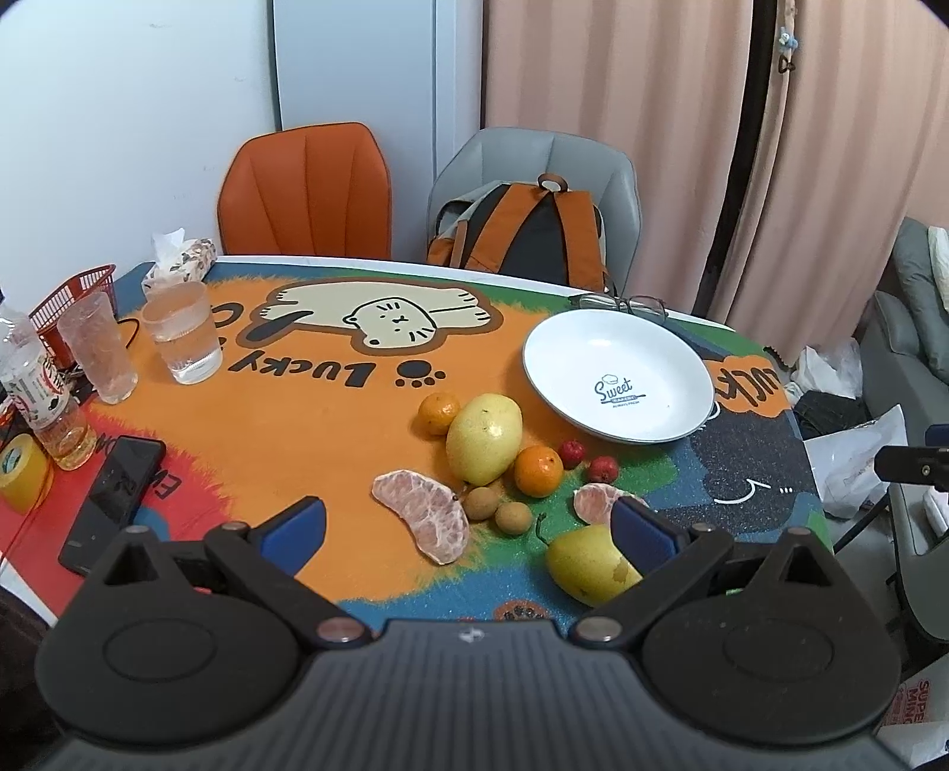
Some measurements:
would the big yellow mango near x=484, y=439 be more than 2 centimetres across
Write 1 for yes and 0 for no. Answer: 1
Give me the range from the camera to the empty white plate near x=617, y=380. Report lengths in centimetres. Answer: 46.3 centimetres.
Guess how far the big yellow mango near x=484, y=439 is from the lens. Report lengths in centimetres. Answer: I'd estimate 34.0 centimetres.
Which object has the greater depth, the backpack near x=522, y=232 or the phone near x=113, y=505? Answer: That's the backpack.
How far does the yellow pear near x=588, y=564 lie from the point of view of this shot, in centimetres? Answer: 26.4 centimetres.
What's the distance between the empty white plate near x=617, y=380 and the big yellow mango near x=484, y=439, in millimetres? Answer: Somewhere around 201 millimetres.
